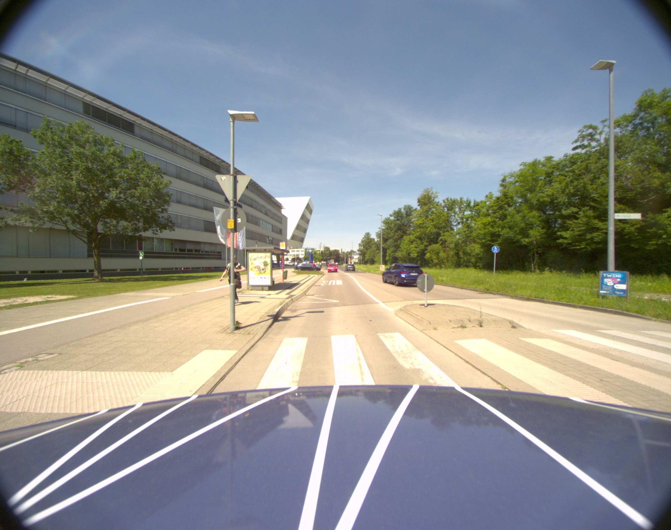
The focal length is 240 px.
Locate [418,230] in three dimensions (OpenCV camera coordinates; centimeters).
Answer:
(1724, -775, 4994)

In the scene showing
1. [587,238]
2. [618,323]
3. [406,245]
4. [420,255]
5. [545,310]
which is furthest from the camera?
[406,245]

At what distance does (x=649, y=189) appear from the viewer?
1306 cm

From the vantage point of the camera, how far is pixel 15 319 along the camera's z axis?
654 centimetres

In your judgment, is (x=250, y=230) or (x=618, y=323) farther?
(x=250, y=230)

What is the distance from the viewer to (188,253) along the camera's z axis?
33.5 m

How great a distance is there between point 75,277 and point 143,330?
27160 mm

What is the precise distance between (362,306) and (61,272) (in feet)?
98.6

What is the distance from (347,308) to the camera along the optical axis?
9112 mm

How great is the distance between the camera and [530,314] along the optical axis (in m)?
7.81

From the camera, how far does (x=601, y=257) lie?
17086 mm

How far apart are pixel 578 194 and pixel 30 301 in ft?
107

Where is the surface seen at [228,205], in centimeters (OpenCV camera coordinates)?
(-245, -140, 534)

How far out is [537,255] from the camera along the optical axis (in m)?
23.7

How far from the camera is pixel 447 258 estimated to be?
39639mm

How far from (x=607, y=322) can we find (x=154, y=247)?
126ft

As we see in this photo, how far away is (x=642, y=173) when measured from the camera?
14.1 metres

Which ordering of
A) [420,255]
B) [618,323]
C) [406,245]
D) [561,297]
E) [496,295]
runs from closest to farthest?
[618,323] < [561,297] < [496,295] < [420,255] < [406,245]

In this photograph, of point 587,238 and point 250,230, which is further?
point 250,230

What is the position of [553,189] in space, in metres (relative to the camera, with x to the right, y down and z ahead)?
(16.48, -5.94, 17.96)

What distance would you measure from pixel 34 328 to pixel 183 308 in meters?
3.25

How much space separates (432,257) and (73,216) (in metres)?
43.2

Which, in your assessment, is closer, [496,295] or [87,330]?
[87,330]
